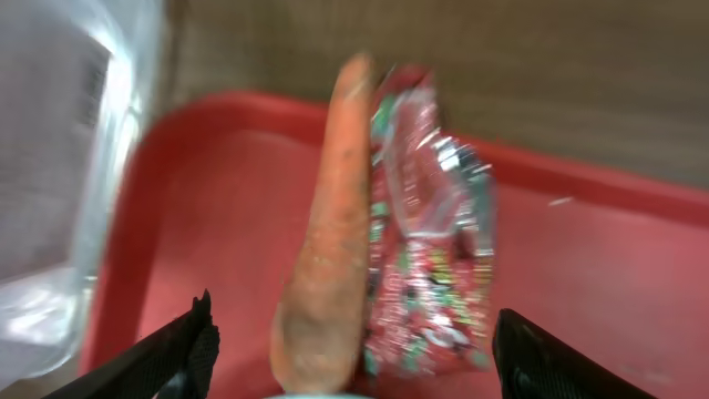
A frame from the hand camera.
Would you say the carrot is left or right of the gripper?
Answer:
Left.
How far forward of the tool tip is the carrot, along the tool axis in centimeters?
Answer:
Roughly 2.8 cm.
